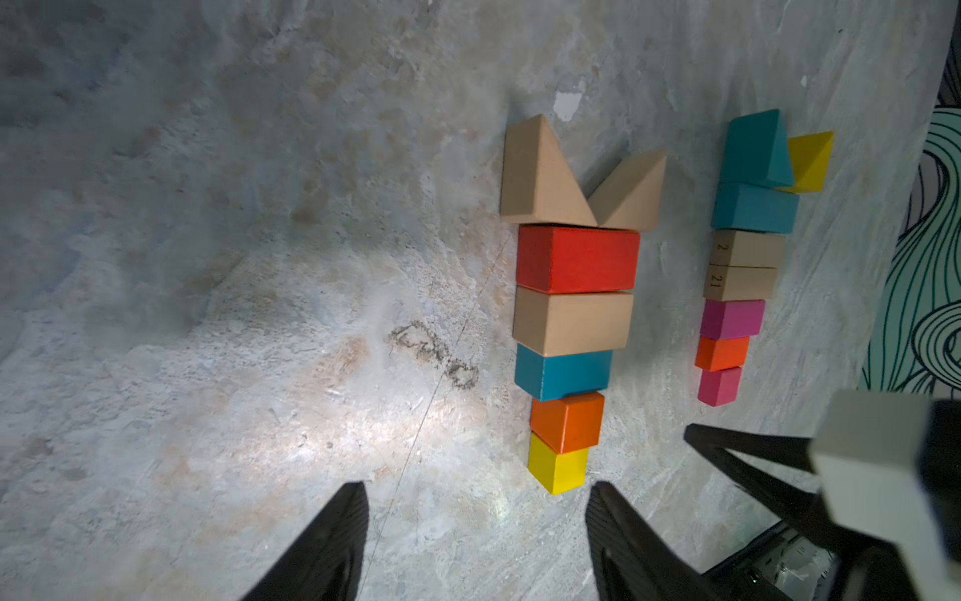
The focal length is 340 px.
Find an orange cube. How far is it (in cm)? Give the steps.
Pixel: (565, 420)
Endpoints: (531, 428), (601, 420)
Size in pixels = √((601 - 531)² + (428 - 420)²) = 70 px
Physical size ≈ 4.0 cm
Depth = focal length · physical size / size in pixels = 340 · 4.0 / 70 = 19.4 cm
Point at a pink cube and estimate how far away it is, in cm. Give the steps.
Pixel: (732, 320)
Endpoints: (732, 301), (732, 337)
Size in pixels = 337 - 301 = 36 px
Physical size ≈ 2.8 cm
Depth = focal length · physical size / size in pixels = 340 · 2.8 / 36 = 26.4 cm
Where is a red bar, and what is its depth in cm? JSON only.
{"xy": [568, 259], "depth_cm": 16.1}
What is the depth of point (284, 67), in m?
0.122
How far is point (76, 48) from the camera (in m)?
0.099
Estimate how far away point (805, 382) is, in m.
0.384
